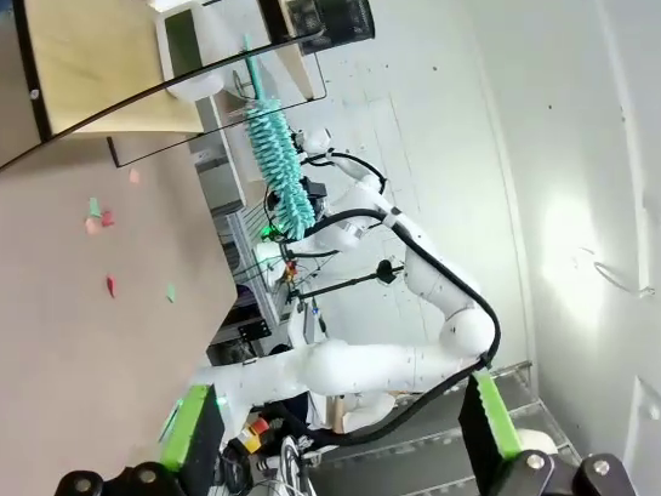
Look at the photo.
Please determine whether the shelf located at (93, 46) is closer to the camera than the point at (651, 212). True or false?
True.
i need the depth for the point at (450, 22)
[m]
About 3.305m.
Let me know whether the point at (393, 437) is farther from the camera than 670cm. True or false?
False.
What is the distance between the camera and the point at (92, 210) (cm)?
About 55.6cm.
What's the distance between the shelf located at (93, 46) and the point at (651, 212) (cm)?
About 229.4cm.
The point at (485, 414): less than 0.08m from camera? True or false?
False.
